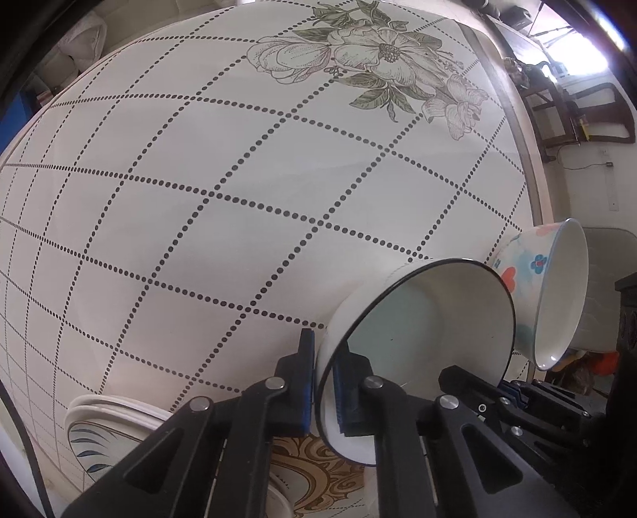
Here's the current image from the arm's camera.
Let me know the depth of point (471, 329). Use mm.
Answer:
123 millimeters.
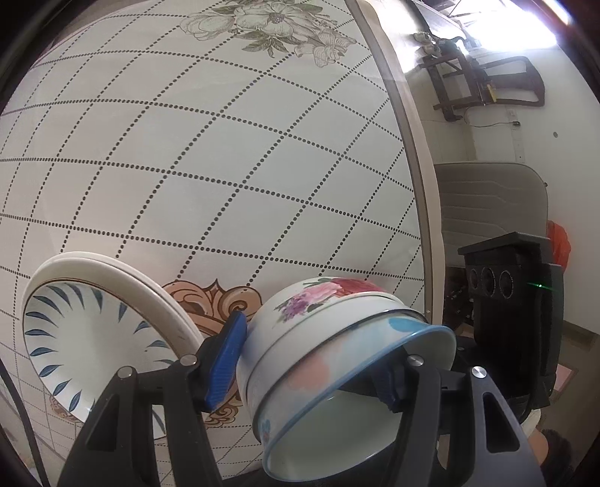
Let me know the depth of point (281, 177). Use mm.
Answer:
191 millimeters.
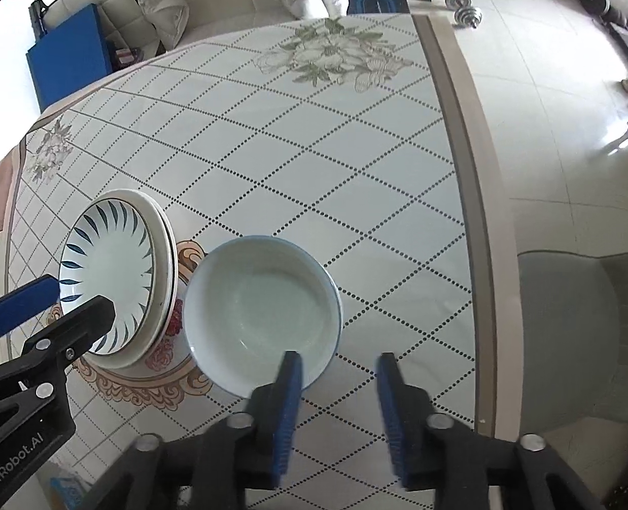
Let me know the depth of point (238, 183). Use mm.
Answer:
325 millimeters.
